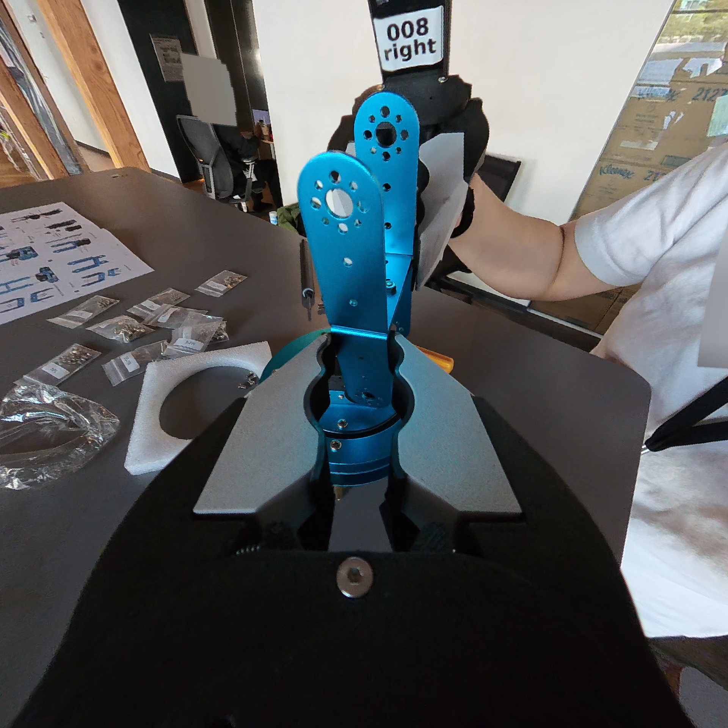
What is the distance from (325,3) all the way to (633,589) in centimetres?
326.9

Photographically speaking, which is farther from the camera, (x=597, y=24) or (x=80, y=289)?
(x=597, y=24)

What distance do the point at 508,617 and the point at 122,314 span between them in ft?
1.539

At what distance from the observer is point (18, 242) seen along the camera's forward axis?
0.486 meters

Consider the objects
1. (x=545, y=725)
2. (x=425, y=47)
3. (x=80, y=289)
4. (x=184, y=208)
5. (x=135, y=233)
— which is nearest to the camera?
(x=545, y=725)

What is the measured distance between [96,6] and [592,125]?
18.048 ft

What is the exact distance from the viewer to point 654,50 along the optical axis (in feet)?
4.674

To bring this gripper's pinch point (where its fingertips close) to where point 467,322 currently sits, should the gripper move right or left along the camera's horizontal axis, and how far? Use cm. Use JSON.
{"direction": "right", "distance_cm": 13.0}

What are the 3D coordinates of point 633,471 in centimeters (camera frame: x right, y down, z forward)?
(21.7, 8.7, 24.7)

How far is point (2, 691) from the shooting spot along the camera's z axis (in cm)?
15.3

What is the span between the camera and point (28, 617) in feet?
0.568

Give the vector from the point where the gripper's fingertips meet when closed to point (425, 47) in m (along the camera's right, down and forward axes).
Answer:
(0.038, -0.178, 0.033)

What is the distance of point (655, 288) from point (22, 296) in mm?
743

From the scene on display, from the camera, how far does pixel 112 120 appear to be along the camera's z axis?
205.9 centimetres

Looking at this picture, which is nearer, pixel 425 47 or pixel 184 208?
pixel 425 47

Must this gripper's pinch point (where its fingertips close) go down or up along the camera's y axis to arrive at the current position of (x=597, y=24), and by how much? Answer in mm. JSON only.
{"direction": "up", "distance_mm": 1577}

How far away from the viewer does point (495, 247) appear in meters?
0.350

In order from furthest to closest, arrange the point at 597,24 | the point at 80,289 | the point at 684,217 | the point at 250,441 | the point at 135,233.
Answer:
the point at 597,24
the point at 135,233
the point at 80,289
the point at 684,217
the point at 250,441

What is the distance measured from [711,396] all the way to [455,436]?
1.061 feet

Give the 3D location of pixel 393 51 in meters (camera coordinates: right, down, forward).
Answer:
(0.018, -0.194, 0.190)

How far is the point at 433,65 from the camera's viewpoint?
0.641ft

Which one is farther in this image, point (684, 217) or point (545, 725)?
point (684, 217)

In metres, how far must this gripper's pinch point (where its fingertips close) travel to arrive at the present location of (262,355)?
0.193

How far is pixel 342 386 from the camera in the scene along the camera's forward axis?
0.572 ft

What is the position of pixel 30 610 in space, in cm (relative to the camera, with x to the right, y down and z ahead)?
(-19.2, 14.2, 17.6)

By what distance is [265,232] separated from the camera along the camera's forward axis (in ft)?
1.828

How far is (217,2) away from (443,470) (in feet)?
20.989
